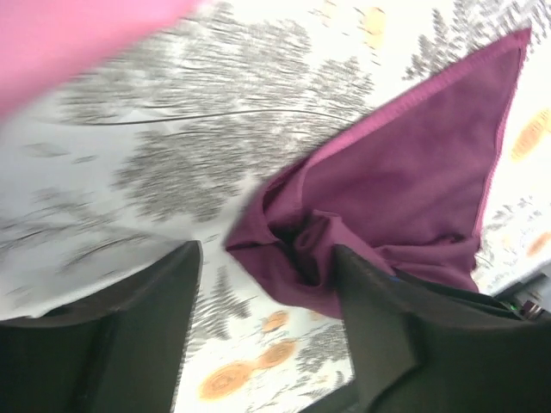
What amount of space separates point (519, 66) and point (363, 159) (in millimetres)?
120

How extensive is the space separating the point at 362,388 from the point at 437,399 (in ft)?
0.148

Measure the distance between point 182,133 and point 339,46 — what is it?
7.4 centimetres

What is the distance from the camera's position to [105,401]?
7.1 cm

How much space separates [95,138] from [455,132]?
0.198 m

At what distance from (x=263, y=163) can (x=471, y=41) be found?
0.424 feet

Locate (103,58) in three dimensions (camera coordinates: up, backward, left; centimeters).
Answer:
(4.6, -10.1, 5.0)

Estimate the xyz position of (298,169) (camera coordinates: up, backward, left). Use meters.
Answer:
(0.019, -0.162, -0.014)

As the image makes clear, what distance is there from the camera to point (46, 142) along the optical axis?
0.350 feet

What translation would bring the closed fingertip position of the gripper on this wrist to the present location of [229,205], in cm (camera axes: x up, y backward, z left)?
(2.0, -0.5, 1.7)

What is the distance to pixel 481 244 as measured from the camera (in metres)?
0.320

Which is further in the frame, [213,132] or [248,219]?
[248,219]

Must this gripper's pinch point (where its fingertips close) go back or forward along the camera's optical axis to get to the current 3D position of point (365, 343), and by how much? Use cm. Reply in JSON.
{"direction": "back", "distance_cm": 4.7}

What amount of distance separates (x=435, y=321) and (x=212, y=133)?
0.329ft

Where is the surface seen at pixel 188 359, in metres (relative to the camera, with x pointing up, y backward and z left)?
(-0.088, -0.198, 0.047)

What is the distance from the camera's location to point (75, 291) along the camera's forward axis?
0.139m

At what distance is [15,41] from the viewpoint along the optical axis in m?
0.085

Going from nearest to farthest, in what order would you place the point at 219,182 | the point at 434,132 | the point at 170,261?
1. the point at 170,261
2. the point at 219,182
3. the point at 434,132

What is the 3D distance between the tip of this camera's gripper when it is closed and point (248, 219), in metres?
0.019

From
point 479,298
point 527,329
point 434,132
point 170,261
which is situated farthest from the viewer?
point 479,298

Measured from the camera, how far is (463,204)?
25.3cm

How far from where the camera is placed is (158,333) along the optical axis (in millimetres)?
98

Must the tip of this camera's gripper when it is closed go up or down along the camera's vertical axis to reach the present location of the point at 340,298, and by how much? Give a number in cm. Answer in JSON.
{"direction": "down", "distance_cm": 1.8}

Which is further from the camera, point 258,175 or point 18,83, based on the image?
point 258,175

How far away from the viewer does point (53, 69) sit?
93 millimetres

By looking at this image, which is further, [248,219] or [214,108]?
[248,219]

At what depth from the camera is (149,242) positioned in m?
0.144
